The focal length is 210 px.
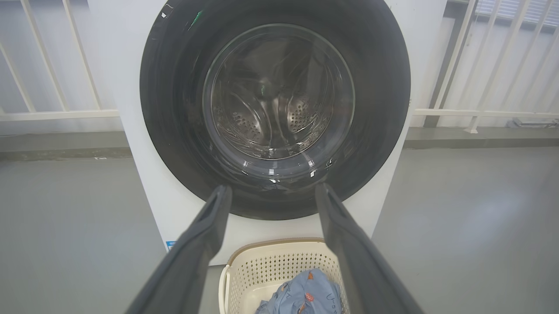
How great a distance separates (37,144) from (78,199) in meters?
0.536

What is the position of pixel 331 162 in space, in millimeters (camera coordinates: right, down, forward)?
(114, 23, 471)

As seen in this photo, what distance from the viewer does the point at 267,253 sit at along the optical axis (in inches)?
21.51

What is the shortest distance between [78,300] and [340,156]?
28.19 inches

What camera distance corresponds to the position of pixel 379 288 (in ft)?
0.205

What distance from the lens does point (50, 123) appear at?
3.529ft

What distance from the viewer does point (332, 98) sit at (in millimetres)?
444

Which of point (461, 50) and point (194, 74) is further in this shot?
point (461, 50)

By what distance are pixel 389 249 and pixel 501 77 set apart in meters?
1.218

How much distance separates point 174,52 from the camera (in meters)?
0.324

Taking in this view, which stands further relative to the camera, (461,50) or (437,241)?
(461,50)

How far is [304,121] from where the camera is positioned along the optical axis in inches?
19.09

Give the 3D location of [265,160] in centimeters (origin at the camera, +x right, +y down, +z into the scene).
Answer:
(-3.0, 2.0, 49.3)

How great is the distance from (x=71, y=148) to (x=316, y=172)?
3.987ft

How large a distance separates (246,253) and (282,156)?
0.251 meters

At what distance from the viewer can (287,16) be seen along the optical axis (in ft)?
1.084

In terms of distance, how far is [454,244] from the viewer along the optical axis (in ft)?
2.267

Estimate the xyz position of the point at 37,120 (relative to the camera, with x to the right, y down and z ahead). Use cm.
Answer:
(-124.4, -16.7, 105.9)

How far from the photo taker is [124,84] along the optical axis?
35.3cm

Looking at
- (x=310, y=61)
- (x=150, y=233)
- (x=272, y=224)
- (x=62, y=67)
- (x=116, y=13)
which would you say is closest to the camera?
(x=116, y=13)

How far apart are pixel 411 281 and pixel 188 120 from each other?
2.254ft

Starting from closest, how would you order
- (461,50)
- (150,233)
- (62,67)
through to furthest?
(150,233) < (62,67) < (461,50)

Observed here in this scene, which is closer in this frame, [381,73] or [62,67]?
[381,73]
